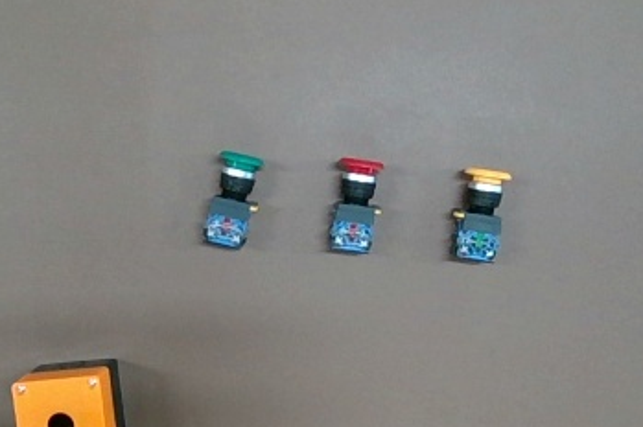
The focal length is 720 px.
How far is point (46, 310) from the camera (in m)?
0.631
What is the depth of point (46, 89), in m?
0.611
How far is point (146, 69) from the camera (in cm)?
61.1
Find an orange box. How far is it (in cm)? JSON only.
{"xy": [67, 403], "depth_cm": 57.7}
